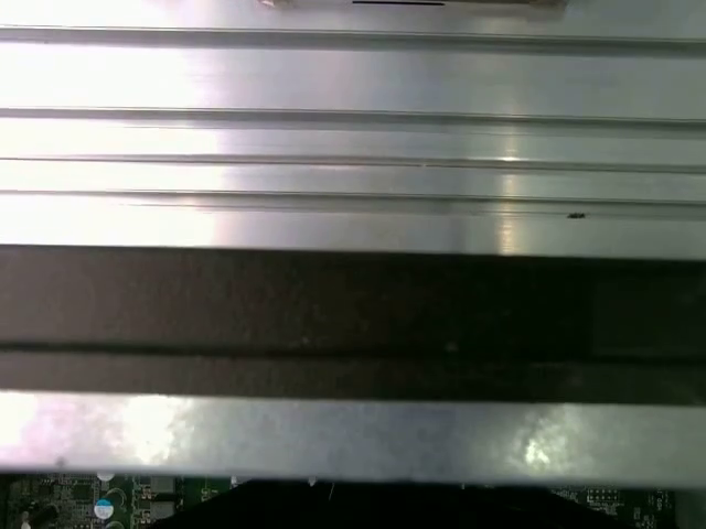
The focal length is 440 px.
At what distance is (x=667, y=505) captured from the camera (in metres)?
0.181

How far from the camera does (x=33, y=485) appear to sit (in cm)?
18.1

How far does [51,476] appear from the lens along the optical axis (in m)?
0.181

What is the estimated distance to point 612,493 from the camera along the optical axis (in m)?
0.181

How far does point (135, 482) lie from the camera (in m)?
0.180

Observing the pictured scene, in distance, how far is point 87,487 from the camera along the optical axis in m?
0.181

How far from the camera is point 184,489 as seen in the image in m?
0.181

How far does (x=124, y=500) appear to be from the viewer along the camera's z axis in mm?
180

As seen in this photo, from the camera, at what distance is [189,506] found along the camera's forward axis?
18.0 cm
